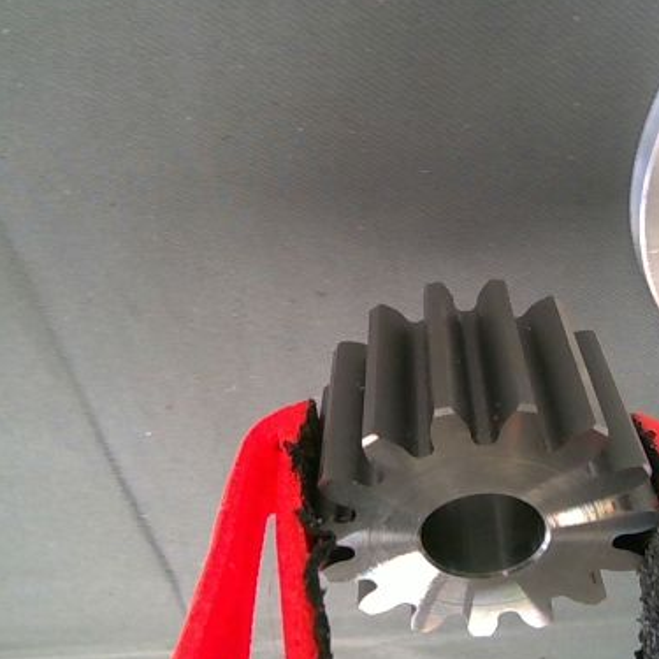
The real-world width of the gear is close to 1.4 inches.
The distance from the camera to the gear is 3.0 inches.
